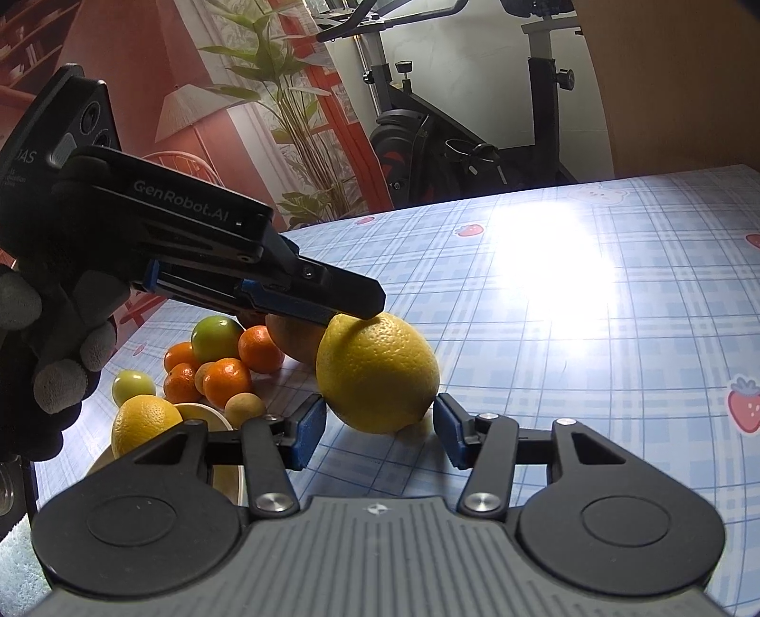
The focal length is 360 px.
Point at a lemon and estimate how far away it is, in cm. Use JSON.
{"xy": [378, 378], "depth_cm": 13.3}
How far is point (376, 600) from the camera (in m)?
0.035
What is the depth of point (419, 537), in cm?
4.8
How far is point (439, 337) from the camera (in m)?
0.226
